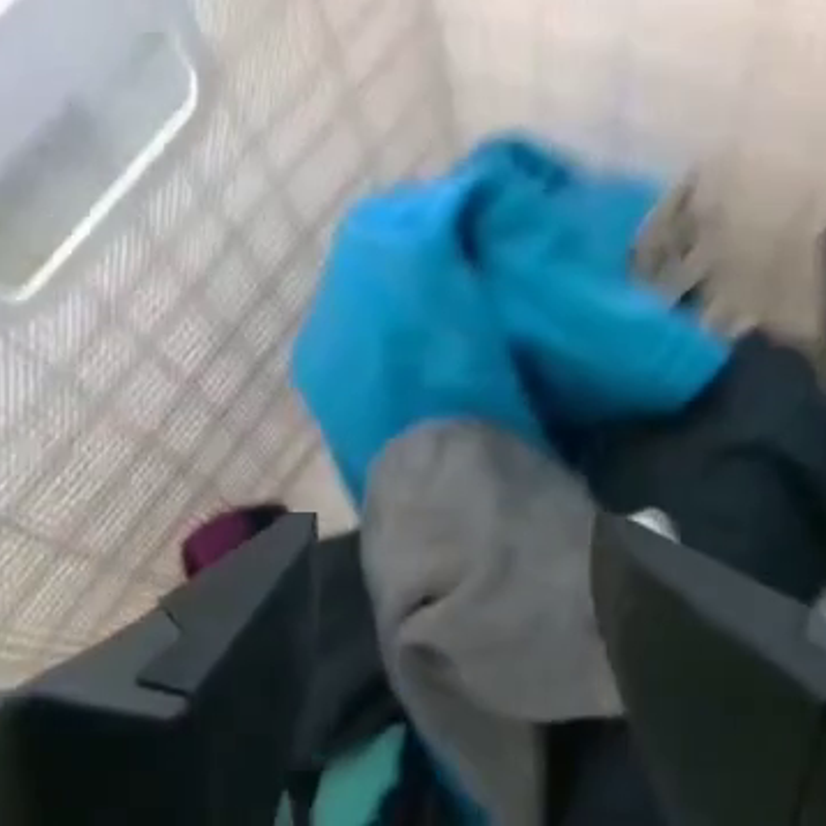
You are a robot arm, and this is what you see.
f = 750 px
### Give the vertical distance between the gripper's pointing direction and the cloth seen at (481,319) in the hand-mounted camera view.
Up by 1.4 cm

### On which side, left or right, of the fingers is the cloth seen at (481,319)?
Right

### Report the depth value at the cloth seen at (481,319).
Approx. 19.2 cm

